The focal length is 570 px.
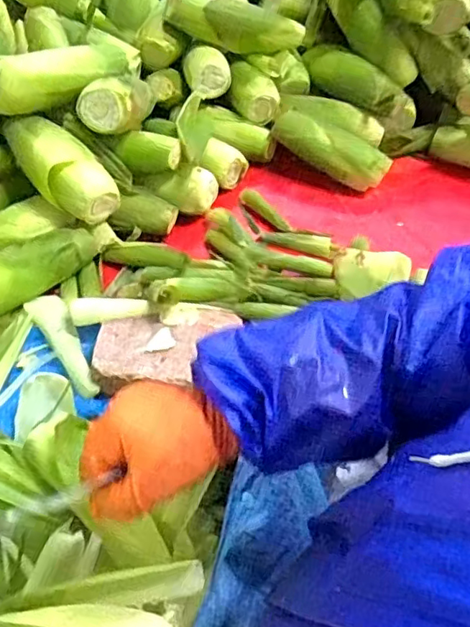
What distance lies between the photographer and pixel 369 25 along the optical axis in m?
0.84

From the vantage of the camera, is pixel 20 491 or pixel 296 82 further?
pixel 296 82

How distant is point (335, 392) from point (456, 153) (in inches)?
26.16

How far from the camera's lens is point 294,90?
901 mm

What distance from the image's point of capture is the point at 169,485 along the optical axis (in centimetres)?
38.2

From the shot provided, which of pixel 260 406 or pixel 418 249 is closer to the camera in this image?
pixel 260 406

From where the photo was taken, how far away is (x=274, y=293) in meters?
0.70

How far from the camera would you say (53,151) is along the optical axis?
69.1 centimetres

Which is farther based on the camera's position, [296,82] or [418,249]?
[296,82]

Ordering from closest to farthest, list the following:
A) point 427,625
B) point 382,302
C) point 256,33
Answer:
point 427,625, point 382,302, point 256,33

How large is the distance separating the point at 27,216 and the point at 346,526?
1.874 ft

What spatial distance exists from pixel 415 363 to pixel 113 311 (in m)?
0.39

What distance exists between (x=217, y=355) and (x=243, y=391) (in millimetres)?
33

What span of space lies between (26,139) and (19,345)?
26.0 centimetres

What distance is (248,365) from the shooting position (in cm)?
39.0

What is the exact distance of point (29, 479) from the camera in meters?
0.56

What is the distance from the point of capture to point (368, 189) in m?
0.85

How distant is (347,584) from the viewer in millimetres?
282

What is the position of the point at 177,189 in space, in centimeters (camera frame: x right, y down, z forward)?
(-8.1, -17.6, 78.9)

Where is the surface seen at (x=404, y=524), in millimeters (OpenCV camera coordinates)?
(75, 94, 264)

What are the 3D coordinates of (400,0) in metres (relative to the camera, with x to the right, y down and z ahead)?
(0.244, -0.462, 0.822)

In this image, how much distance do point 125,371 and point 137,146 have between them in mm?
331

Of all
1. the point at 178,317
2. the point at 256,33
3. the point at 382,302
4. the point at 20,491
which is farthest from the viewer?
the point at 256,33
